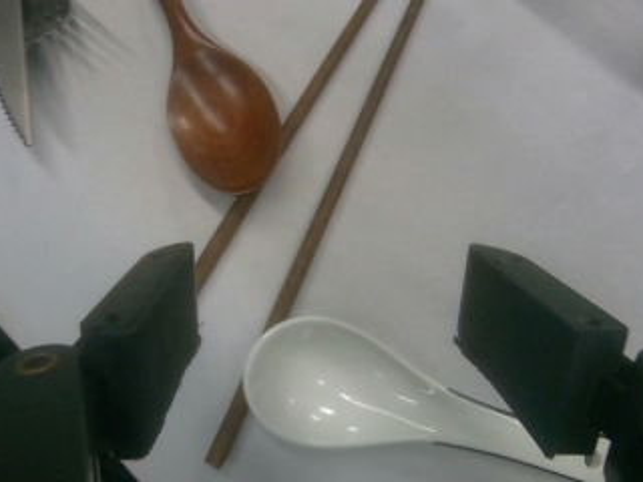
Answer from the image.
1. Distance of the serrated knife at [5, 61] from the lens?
That's 16.3 cm.
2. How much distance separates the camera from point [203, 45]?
It's about 17.2 cm away.
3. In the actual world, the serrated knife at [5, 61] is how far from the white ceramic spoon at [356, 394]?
Estimated: 18.6 cm.
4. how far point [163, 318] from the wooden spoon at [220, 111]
Somewhere around 10.1 cm.
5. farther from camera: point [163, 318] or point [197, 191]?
Point [197, 191] lies farther out.
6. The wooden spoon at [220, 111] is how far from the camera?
About 15.7 cm from the camera.
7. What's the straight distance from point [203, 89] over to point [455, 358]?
Roughly 13.6 cm.
